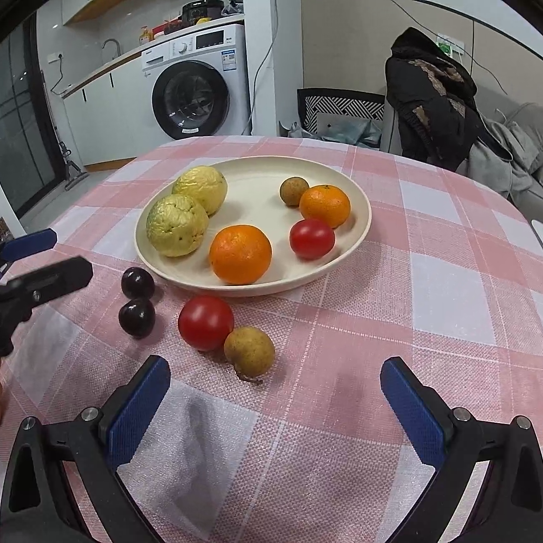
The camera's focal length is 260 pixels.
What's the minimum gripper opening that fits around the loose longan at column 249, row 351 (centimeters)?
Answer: Approx. 2.6cm
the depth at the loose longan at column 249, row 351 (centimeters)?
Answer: Approx. 11.8cm
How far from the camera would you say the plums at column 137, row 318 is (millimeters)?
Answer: Approx. 138mm
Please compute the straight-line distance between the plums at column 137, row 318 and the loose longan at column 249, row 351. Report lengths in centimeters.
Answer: Approx. 7.5cm
